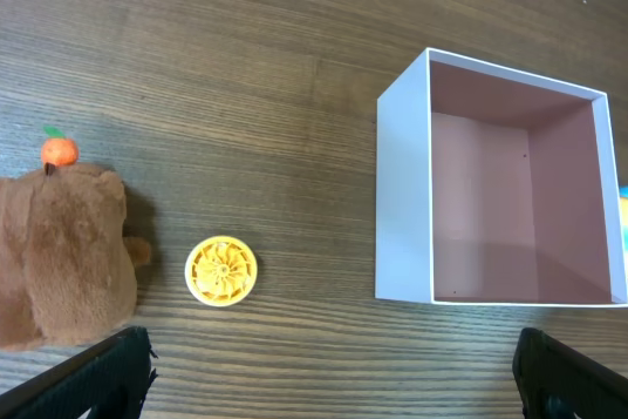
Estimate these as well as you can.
[request] How far forward, along the gripper's axis, is the brown plush toy seen at (56, 258) from the tips of the jaws (millimeters)?
[reply] 95 millimeters
[request] Could you work out how far sideways the hand must move to line up with the brown plush toy seen at (56, 258) (millimeters)?
[reply] 145 millimeters left
[request] Figure out the distance from the fingertips to the yellow disc seen at (220, 263). Report lengths in millimeters.
[reply] 197 millimeters
